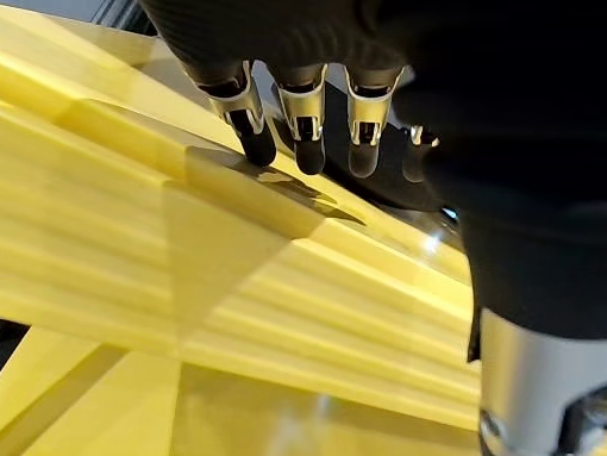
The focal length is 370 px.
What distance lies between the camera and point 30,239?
0.339 ft

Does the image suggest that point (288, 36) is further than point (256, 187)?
No

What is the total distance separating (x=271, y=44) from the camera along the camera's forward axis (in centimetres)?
7.9

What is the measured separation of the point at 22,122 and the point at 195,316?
0.068m

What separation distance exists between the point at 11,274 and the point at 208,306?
53mm

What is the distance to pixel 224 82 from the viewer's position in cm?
11.9

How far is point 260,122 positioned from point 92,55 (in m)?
0.098

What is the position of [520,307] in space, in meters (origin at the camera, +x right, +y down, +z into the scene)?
(0.036, 0.013, 0.060)

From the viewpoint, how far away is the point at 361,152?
0.635 feet

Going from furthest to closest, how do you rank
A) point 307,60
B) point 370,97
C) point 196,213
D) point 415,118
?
1. point 370,97
2. point 196,213
3. point 307,60
4. point 415,118

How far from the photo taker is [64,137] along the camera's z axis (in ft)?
0.319

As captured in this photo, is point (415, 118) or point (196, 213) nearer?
point (415, 118)

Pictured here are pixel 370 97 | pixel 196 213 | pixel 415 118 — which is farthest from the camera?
pixel 370 97

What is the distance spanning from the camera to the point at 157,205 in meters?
0.107

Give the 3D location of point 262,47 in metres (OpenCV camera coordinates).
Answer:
(-0.008, -0.037, 0.081)

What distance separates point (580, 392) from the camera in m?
0.061

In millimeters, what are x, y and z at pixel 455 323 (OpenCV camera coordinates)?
(62, 39, 146)

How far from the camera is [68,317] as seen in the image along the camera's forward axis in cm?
11.4

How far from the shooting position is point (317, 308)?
133 mm

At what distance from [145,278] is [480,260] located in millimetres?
94

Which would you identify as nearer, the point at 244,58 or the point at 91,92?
the point at 244,58

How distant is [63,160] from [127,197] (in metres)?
0.016

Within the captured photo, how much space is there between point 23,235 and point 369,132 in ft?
0.455
